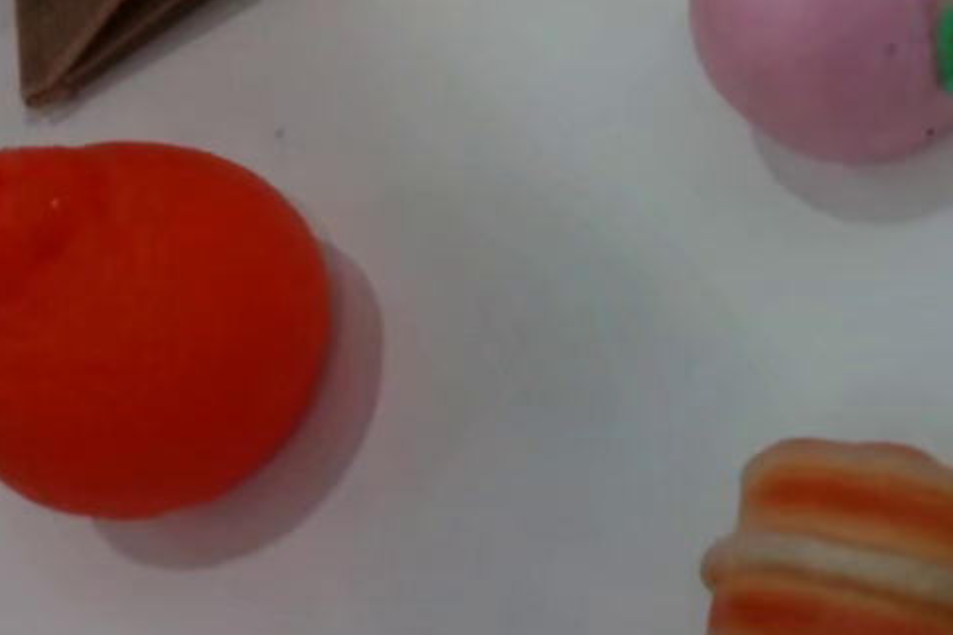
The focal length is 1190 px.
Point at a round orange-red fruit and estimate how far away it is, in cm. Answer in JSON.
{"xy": [129, 326], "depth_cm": 22.9}
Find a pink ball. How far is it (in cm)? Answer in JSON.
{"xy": [847, 0], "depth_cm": 20.5}
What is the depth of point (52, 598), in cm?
28.5
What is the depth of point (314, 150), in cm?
30.2
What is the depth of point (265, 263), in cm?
24.6
